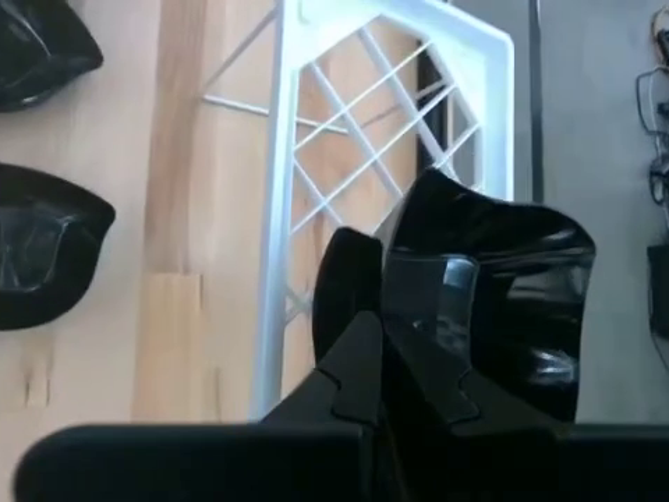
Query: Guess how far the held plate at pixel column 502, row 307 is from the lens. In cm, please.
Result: 14.2
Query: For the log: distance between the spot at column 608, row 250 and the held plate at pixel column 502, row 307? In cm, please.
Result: 236.8
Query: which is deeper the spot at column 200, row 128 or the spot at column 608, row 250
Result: spot at column 608, row 250
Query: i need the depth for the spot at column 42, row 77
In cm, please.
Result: 25.3
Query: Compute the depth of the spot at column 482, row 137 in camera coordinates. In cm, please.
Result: 23.1
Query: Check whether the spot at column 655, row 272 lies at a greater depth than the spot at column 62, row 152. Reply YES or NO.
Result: YES
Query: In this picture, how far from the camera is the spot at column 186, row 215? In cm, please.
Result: 30.7
